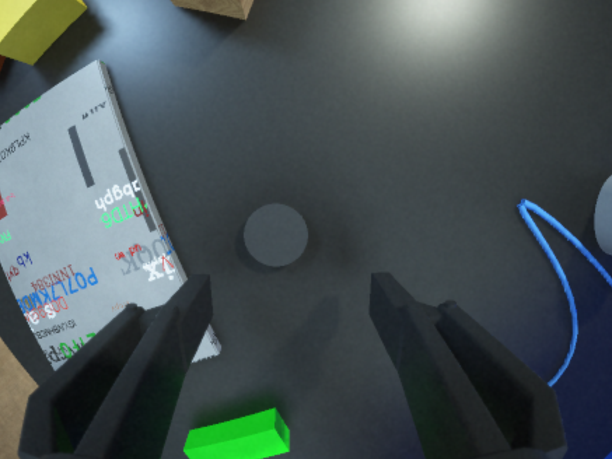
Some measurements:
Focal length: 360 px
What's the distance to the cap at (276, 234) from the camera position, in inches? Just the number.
7.3
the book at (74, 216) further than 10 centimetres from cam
yes
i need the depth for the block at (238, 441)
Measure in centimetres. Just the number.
19.8
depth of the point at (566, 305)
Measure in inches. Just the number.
8.7
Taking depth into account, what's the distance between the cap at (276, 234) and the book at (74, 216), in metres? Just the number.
0.121
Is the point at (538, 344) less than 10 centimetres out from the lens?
no
